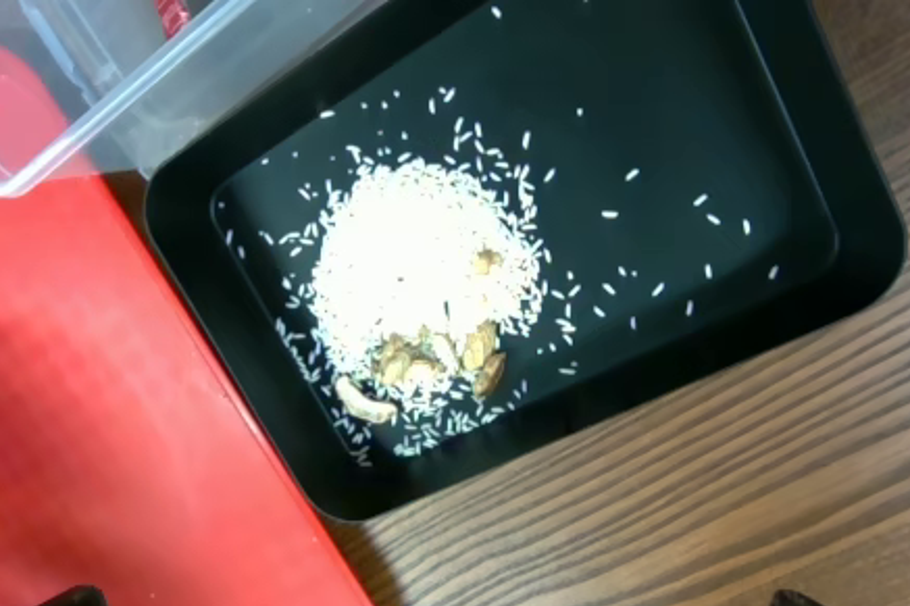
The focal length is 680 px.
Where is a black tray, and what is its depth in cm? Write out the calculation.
Location: (702, 82)
Edges: (206, 334), (834, 66)
Apparent size = sqrt((834 - 206)^2 + (334 - 66)^2) = 683 px
True size: about 27.8 cm
Depth = focal length * true size / apparent size = 680 * 27.8 / 683 = 27.7 cm
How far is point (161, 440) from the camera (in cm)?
38.1
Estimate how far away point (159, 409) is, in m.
0.375
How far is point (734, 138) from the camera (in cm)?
27.4
